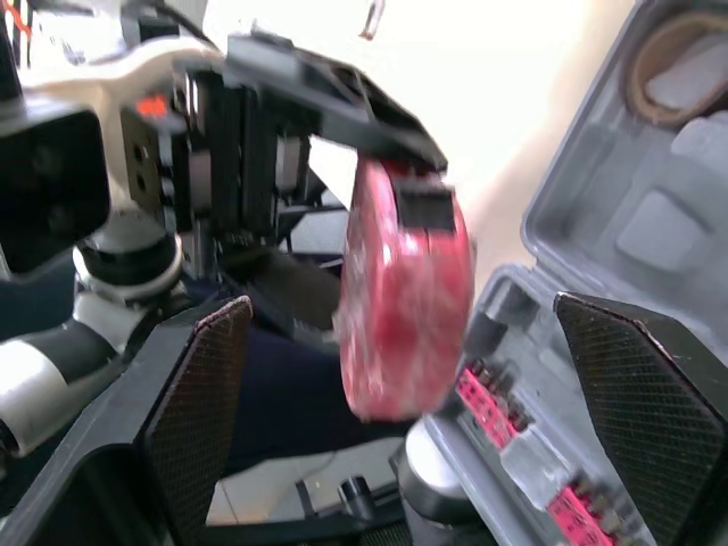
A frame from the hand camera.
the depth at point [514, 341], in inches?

9.5 inches

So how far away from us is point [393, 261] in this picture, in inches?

3.4 inches

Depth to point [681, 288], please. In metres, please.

0.170 metres

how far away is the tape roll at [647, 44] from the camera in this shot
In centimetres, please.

18.0 centimetres

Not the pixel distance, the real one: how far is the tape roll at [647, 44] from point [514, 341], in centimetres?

14.9 centimetres

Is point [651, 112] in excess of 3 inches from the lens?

Yes

